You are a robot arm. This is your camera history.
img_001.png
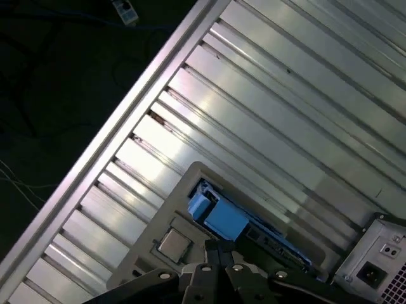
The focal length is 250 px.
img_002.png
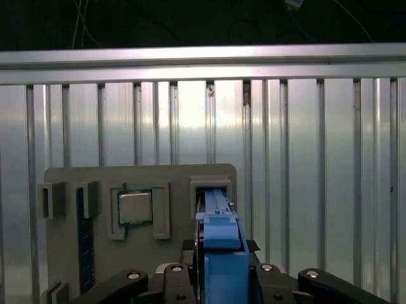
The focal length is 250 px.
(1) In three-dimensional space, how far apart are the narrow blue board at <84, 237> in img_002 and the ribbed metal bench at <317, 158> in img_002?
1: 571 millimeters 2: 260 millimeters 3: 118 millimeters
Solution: 2
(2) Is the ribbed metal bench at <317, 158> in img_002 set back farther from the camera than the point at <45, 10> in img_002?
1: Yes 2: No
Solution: 2
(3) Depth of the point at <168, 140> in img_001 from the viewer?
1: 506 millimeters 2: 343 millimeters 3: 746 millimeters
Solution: 2
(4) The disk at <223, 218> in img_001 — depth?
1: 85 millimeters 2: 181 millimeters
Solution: 2
